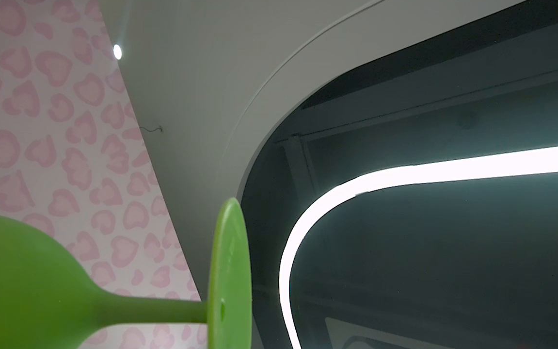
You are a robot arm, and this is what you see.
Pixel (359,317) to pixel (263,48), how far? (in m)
~1.655 meters
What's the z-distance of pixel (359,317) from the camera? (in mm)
Close to 2209 millimeters.
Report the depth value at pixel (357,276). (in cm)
Somewhere near 233.7 centimeters.
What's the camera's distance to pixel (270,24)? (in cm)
Estimated at 174.4 centimeters.
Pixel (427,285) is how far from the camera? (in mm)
That's 2077 millimeters.
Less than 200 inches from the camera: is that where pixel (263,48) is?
yes
